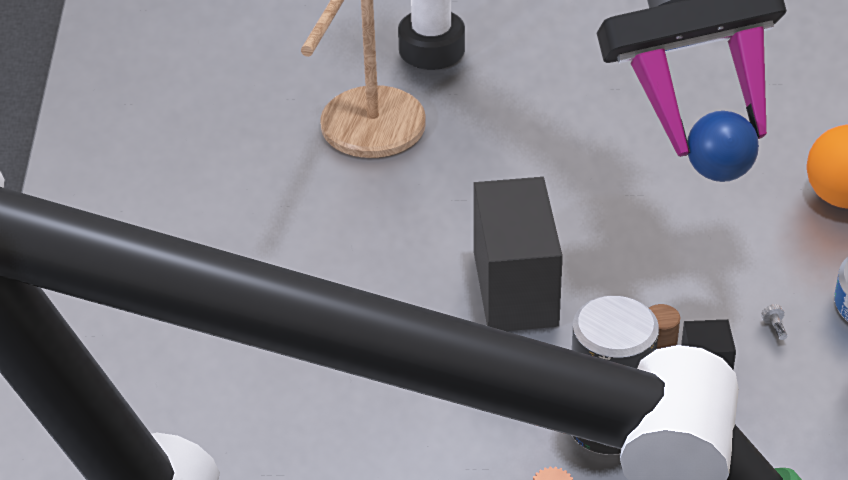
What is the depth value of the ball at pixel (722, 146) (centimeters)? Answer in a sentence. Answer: The camera's distance to the ball at pixel (722, 146) comes out to 136 centimeters.
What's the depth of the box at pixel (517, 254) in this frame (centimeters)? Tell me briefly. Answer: The box at pixel (517, 254) sits 145 centimeters from the camera.
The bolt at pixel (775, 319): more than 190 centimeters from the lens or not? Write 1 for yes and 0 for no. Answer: 0
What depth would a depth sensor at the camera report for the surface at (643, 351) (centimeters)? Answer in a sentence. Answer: The surface at (643, 351) has a depth from the camera of 132 centimeters.
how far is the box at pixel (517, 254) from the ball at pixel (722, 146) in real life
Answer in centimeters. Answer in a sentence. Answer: The distance of the ball at pixel (722, 146) from the box at pixel (517, 254) is about 20 centimeters.
